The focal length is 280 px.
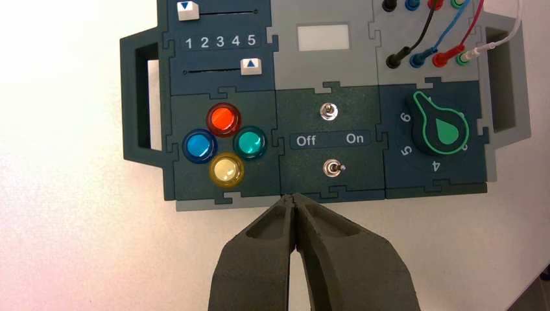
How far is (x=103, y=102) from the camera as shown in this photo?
35.0cm

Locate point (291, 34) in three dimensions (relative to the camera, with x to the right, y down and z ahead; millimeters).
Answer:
(17, -117, 270)

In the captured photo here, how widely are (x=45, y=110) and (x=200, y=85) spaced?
23.3 centimetres

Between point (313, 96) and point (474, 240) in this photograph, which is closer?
point (313, 96)

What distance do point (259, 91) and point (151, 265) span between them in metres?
0.255

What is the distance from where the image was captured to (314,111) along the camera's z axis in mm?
268

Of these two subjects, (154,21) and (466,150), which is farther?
(154,21)

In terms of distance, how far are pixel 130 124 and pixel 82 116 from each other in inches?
5.34

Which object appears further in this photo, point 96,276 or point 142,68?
point 96,276

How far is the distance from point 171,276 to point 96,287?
3.71 inches

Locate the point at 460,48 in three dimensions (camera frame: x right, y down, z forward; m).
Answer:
(0.164, -0.095, 0.246)

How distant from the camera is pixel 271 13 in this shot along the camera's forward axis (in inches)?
10.62

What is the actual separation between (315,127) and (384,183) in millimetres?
85

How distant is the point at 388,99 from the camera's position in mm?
269

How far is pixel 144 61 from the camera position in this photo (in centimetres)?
28.6

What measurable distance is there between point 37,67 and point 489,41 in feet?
1.718

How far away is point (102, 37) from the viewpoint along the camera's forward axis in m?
0.352

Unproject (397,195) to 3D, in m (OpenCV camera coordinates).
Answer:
(0.117, 0.038, 0.267)

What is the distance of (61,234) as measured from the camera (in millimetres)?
346

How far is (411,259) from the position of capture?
0.352 m

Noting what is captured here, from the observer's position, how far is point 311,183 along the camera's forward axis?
10.46 inches
